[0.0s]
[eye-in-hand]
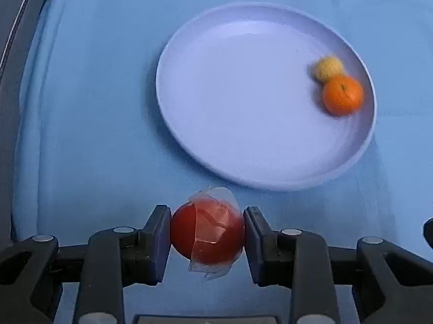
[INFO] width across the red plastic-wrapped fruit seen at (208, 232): 2.7cm
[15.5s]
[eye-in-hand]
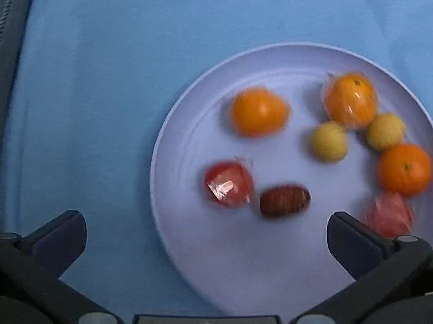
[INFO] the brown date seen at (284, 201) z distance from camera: 22.3cm
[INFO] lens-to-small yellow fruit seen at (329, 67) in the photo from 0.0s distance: 33.6cm
